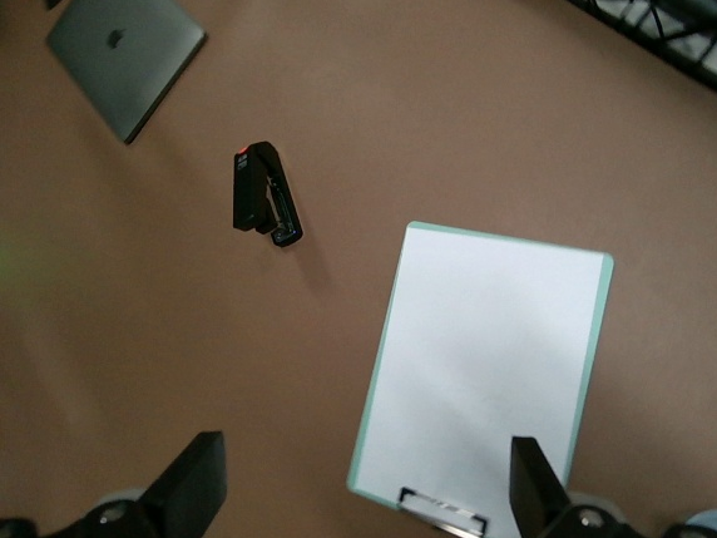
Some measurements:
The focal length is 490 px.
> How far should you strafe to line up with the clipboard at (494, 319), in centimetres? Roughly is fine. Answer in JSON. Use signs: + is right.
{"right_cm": 11}
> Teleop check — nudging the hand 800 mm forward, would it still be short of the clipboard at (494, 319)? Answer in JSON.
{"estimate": false}
